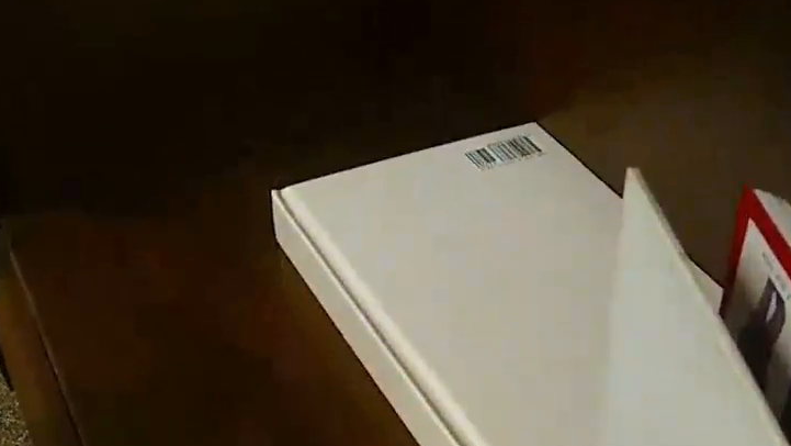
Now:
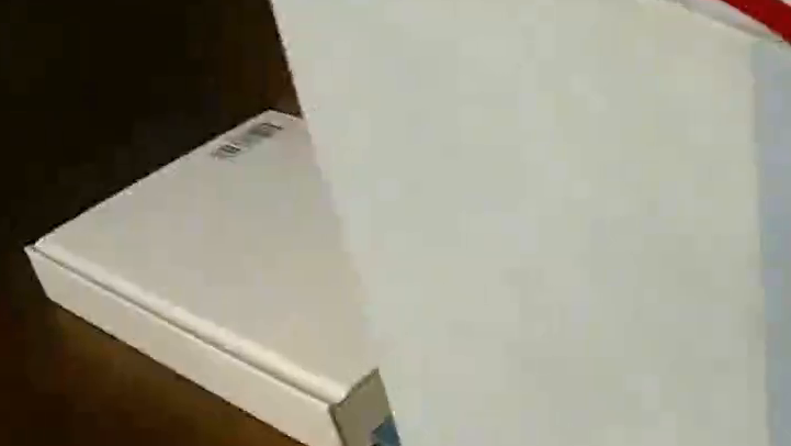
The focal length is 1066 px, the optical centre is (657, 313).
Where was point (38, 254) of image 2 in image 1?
[282, 203]
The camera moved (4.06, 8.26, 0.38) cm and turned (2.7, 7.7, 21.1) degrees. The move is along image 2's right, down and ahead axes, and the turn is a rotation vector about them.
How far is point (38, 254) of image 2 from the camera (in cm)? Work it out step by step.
In image 1: (282, 203)
Lens distortion: too large to triangulate
Depth ≈ 50.2 cm
